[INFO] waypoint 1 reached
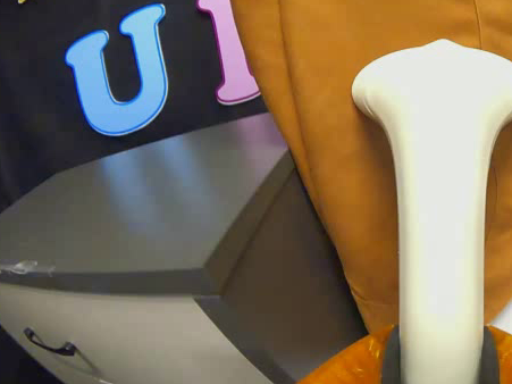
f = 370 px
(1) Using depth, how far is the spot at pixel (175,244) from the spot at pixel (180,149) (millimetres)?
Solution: 248mm
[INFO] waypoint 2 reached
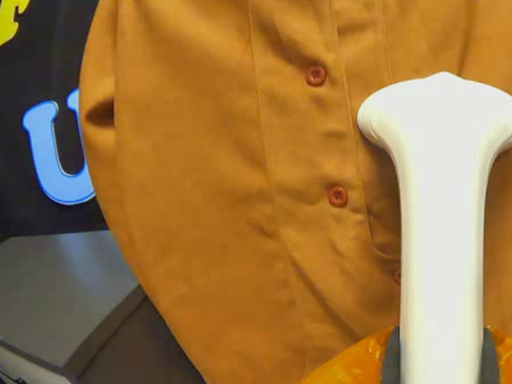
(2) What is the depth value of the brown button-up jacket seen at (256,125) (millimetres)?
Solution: 283mm
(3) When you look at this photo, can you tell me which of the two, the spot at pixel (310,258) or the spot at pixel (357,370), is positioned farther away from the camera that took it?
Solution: the spot at pixel (310,258)
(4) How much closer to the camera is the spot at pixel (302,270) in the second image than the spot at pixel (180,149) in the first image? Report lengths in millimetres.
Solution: 128mm
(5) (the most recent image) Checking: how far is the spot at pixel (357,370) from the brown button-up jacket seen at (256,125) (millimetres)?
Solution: 217mm
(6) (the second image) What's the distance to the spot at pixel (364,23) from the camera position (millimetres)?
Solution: 250mm
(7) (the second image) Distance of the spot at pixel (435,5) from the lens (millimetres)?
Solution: 230mm
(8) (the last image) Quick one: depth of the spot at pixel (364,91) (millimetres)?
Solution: 255mm
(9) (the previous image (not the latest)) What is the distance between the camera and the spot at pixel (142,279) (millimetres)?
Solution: 173mm
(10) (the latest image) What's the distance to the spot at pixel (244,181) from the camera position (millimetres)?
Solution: 290mm
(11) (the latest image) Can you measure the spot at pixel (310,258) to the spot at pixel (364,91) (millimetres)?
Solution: 149mm
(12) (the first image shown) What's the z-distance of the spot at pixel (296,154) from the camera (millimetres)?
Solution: 268mm
